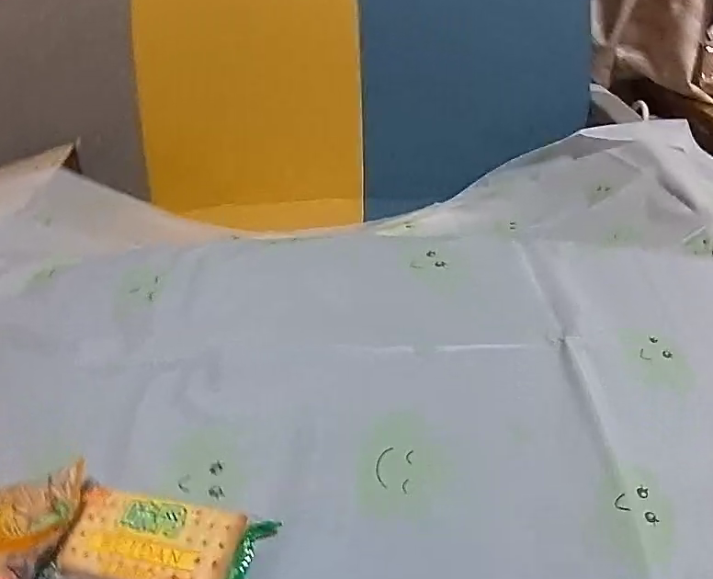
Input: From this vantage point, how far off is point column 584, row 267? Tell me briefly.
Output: Its depth is about 40.8 cm.
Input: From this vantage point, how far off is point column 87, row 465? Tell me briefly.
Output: Its depth is about 27.8 cm.
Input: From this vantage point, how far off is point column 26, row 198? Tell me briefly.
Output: Its depth is about 70.2 cm.
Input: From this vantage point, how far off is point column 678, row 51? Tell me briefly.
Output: Its depth is about 80.2 cm.
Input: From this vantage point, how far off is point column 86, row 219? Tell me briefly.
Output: Its depth is about 72.1 cm.
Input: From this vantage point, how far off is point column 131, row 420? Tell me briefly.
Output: Its depth is about 30.4 cm.
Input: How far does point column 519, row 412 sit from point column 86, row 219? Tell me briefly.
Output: Close to 65.3 cm.
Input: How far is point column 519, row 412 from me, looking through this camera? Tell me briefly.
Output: Estimated at 29.1 cm.
